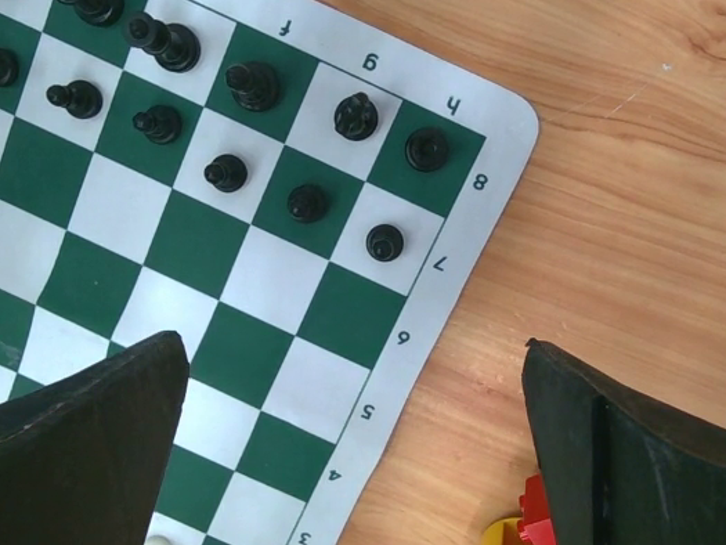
Which is further into the scene, the spot at pixel (369, 399) or the spot at pixel (174, 393)? Answer in a sentence. That's the spot at pixel (369, 399).
